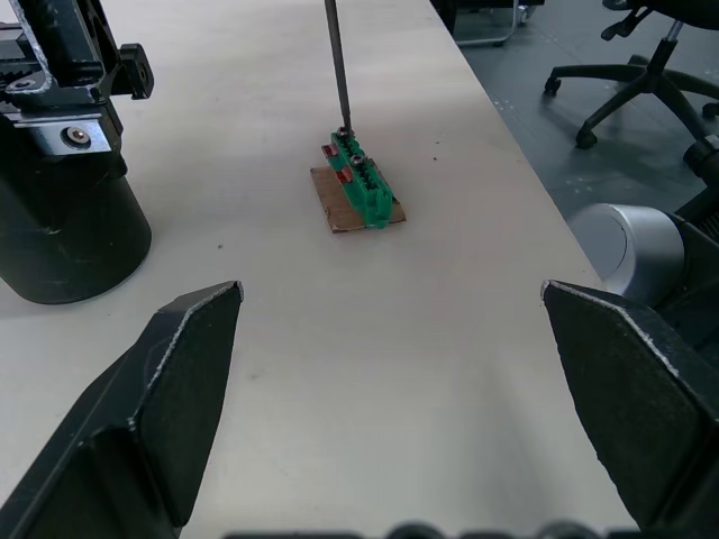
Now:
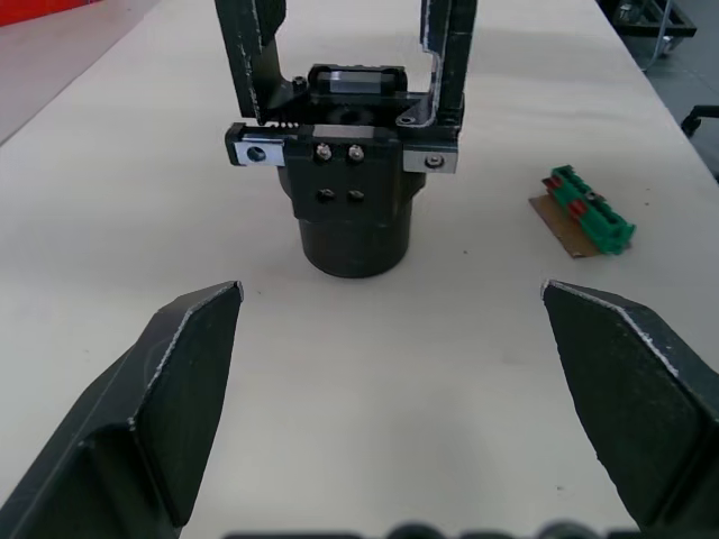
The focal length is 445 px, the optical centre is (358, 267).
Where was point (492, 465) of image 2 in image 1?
[202, 519]
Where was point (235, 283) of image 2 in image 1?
on the gripper
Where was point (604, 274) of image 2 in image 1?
[376, 246]
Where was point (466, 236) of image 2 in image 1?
[222, 227]
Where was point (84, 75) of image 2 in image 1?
out of view
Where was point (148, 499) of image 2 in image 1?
on the gripper
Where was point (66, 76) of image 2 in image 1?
out of view
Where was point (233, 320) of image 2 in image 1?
on the gripper
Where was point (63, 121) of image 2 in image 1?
out of view
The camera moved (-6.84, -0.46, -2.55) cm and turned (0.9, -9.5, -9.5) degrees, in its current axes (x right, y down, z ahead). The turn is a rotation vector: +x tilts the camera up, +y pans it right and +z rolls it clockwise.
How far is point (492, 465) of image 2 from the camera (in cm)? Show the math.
Same point in image 1: (202, 519)
Lens distortion: small
Without the rotation = (202, 519) rotated by (-0.9, 9.5, 9.5) degrees = (242, 493)
Disparity in x = 242 - 492 = -250 px
Pixels from centre = 242 - 358 = -116 px
Depth = (focal length × move right - pixels from centre × move ahead) / disparity = (445 × (-6.84) - (-116) × (-2.55)) / (-250) = (-3043.8 - 295.8) / (-250) = -3339.6 / (-250) = 13.4 cm
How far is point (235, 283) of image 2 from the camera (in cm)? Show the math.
Same point in image 1: it moves with the camera, so can't triangulate
Estimated depth ≈ 10.0 cm
